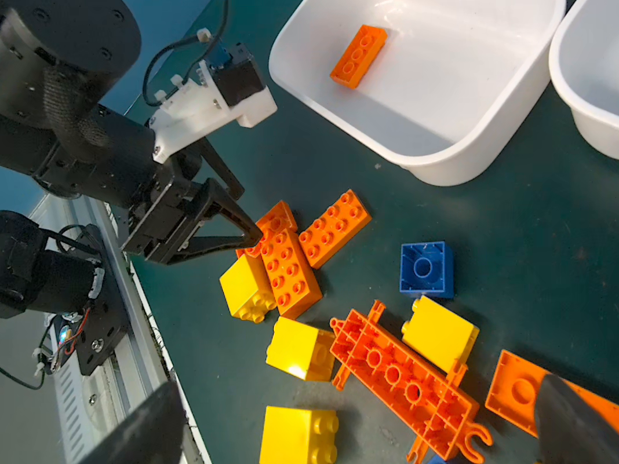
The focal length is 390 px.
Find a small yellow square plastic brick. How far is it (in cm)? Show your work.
Location: (299, 433)
Edge pixels: (262, 437), (334, 442)
Span in pixels = sqrt((334 - 262)**2 + (442 - 437)**2) = 72 px
Actual span ~ 4.9 cm
Depth = focal length * actual span / span in pixels = 390 * 4.9 / 72 = 26.5 cm
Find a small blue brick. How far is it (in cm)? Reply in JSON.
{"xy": [426, 276], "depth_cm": 26.1}
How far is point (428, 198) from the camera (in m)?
0.309
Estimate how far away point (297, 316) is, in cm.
32.2
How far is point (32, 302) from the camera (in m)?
0.419
